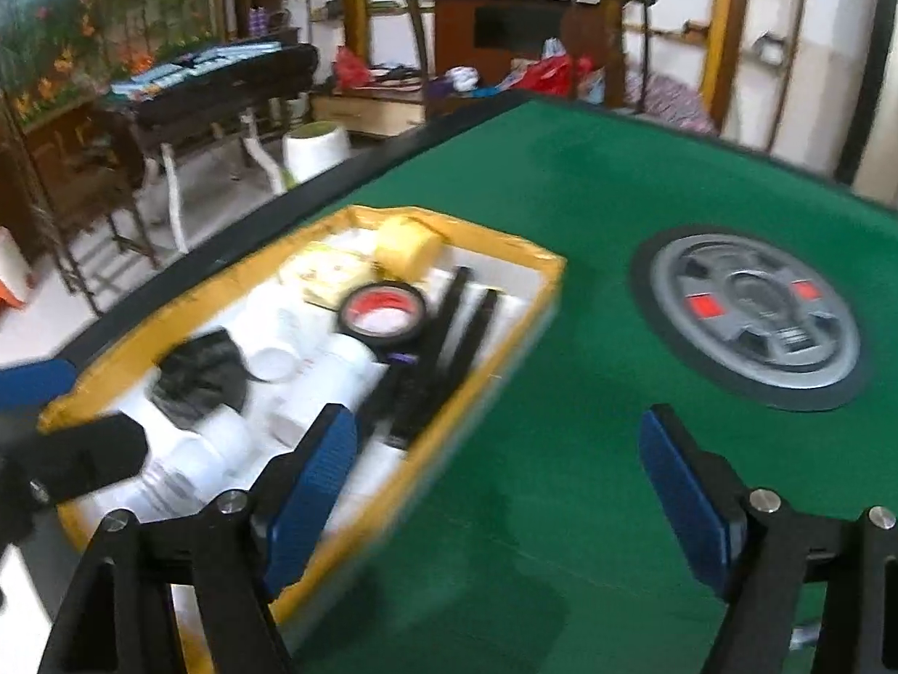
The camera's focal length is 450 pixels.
**Question:** How wide is the yellow tape roll at (406, 245), for grasping purposes (inches)?
**Answer:** 1.7 in

**Question:** How far does the yellow-rimmed tray lie from the point of view of this shot (inches)?
**Answer:** 8.0 in

**Question:** Give me the range from the camera to the yellow tape roll at (406, 245). [inches]
**Answer:** 11.6 in

